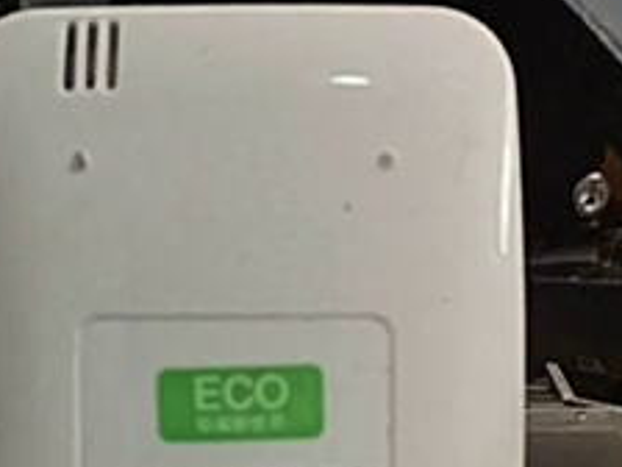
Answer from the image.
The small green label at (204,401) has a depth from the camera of 3.3 in.
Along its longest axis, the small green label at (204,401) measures 0.6 in.
